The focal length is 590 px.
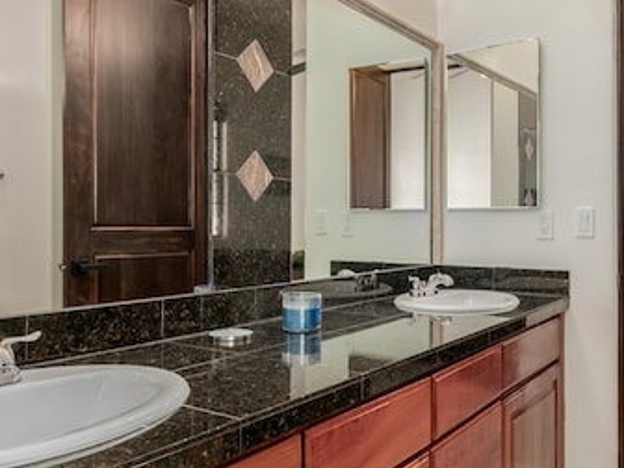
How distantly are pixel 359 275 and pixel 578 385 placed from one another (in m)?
0.98

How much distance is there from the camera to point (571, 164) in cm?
224

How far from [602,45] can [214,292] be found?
1731 millimetres

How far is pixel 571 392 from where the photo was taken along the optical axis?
224 cm

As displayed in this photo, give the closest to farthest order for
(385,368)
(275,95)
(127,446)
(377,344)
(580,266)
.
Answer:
1. (127,446)
2. (385,368)
3. (377,344)
4. (275,95)
5. (580,266)

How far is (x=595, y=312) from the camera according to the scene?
2185 millimetres

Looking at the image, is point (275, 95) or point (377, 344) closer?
point (377, 344)

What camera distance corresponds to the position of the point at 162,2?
1514mm

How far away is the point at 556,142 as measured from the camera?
7.47 feet

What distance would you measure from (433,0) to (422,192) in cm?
88

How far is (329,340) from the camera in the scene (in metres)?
1.46

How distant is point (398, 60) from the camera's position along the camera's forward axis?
2467mm

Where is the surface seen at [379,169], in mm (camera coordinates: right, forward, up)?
(283, 2384, 263)

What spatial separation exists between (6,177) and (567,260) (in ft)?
6.30

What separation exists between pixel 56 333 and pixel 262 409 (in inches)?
22.3

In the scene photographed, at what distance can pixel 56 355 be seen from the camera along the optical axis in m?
1.27

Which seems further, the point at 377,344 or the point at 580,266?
the point at 580,266

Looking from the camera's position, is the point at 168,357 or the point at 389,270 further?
the point at 389,270

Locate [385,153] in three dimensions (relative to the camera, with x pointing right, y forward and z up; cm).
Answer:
(31, 242, 34)

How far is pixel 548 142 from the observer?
2292mm

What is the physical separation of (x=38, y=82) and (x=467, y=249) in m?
1.81

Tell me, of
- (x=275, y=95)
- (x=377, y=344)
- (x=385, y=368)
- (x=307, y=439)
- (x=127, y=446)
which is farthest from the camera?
(x=275, y=95)

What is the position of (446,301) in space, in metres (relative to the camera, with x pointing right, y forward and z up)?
(0.51, 2.15, -0.25)
